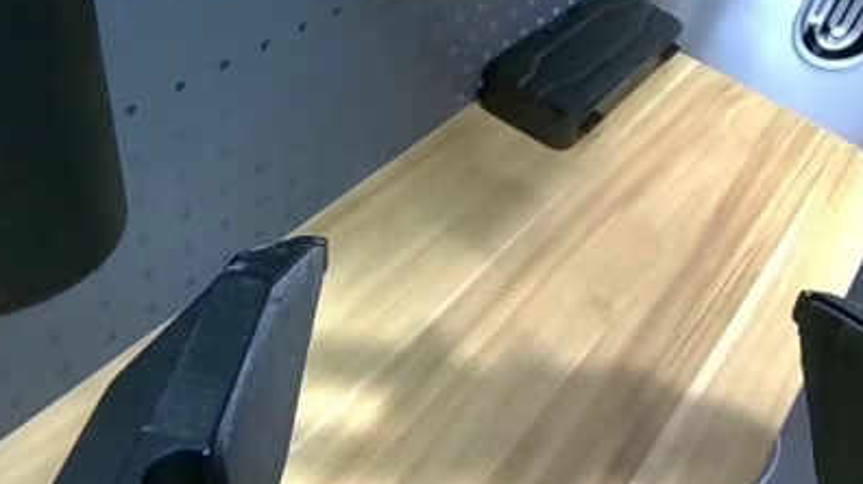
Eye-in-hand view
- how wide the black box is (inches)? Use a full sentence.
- To fit around the black box, the fingers should spread 3.2 in.
